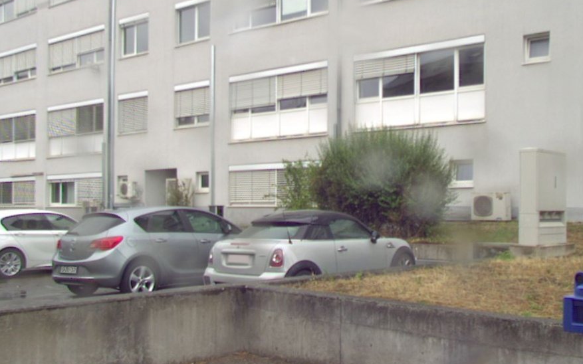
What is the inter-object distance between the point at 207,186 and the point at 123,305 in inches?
554

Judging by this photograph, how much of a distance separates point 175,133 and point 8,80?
12.8m

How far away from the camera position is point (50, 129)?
30720mm

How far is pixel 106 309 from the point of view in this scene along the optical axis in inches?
388

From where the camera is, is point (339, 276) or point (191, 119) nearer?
point (339, 276)

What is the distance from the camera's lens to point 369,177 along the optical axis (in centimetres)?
1392

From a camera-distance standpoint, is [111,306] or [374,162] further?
[374,162]

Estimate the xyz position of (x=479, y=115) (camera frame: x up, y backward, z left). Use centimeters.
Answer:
(175, -1783, -507)

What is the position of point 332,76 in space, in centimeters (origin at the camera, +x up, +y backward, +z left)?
(318, -2070, -129)

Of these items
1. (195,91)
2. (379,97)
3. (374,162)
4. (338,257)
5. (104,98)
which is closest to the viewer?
(338,257)

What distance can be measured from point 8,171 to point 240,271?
27237 mm

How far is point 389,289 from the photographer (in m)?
6.55

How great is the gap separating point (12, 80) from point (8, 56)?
4.09 feet

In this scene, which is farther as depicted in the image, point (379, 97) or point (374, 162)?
point (379, 97)

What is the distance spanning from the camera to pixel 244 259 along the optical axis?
8892mm

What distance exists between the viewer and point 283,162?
1902cm

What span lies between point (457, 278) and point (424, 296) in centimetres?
161

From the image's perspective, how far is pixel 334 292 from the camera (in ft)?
20.8

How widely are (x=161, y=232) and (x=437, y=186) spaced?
6.13m

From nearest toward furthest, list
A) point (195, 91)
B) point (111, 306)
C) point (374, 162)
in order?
point (111, 306)
point (374, 162)
point (195, 91)

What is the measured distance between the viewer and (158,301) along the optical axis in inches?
425

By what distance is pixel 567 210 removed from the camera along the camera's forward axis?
36.3ft

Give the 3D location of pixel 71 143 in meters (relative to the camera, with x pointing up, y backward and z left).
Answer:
(1.67, -29.67, 9.80)
